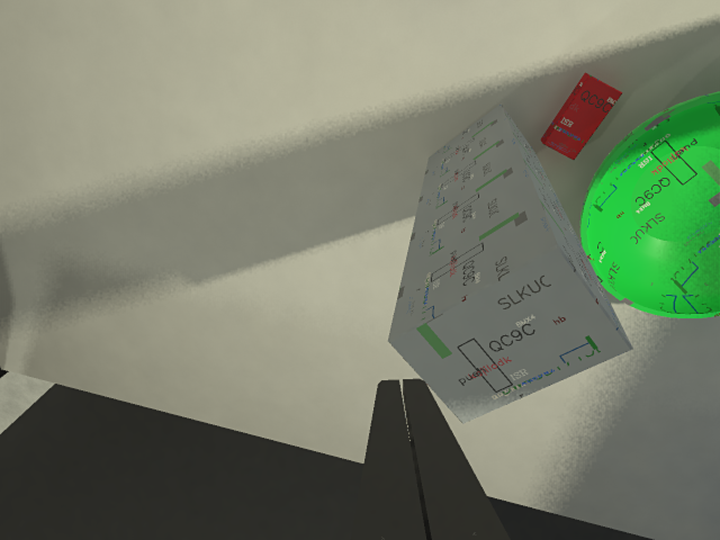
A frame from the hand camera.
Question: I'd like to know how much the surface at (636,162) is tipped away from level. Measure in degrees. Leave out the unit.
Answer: 30

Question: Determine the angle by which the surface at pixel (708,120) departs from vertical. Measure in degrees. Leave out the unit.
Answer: 56

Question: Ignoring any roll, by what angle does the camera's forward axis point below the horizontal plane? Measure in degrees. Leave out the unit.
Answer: 60

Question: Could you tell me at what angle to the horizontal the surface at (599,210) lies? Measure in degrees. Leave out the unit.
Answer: 41

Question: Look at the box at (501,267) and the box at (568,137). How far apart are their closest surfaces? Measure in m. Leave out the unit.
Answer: 0.008

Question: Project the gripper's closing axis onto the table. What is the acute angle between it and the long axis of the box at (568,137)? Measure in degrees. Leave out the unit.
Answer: 63

